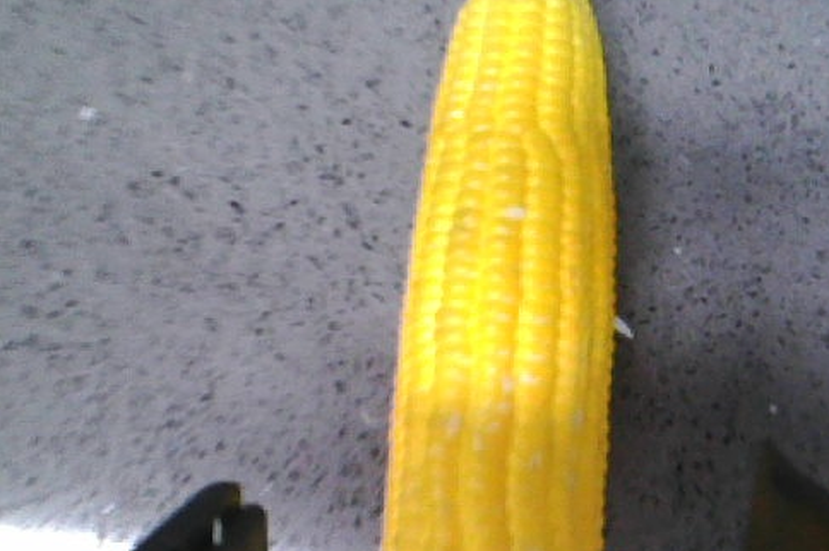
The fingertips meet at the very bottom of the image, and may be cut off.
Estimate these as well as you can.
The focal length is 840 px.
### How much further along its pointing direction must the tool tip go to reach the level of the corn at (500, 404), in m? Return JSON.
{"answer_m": 0.053}

